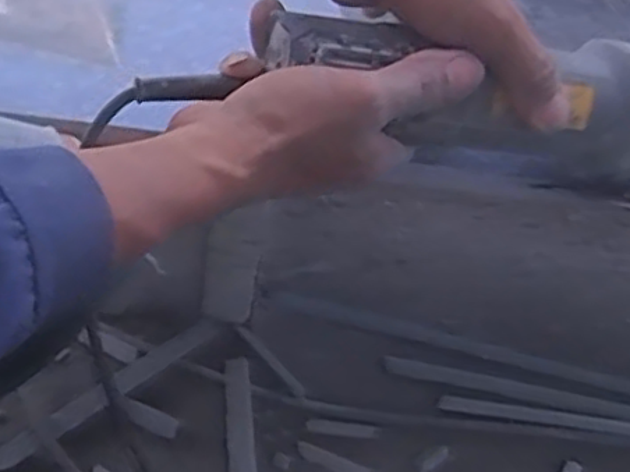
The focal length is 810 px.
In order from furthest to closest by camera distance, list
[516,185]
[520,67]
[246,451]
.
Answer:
[246,451]
[516,185]
[520,67]

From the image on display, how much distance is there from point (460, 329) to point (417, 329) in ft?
0.131

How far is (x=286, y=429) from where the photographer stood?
63.7cm

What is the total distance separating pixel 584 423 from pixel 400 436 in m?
0.159

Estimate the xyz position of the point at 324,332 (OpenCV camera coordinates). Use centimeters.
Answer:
(0.7, 8.3, 70.3)

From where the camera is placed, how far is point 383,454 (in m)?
0.638

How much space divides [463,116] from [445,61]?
0.110ft

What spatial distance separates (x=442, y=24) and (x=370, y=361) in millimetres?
357

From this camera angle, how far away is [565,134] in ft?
1.442

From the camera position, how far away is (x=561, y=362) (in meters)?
0.733

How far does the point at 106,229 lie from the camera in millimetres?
306

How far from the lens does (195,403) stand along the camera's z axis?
0.632m

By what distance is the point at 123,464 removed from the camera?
23.22 inches

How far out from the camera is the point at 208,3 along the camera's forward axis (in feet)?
1.890

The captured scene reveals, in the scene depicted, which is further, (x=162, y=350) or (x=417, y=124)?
(x=162, y=350)

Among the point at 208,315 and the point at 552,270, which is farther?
the point at 552,270

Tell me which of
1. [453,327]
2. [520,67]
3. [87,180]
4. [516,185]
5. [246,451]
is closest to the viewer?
[87,180]

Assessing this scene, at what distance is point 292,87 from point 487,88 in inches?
4.19

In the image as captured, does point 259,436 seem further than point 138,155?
Yes

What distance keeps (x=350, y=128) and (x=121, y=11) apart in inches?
10.84

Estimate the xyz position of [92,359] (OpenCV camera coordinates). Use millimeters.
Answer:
(-180, 101, 644)

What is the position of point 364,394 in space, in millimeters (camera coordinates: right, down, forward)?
(40, 130, 668)

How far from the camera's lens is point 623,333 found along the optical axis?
0.778m
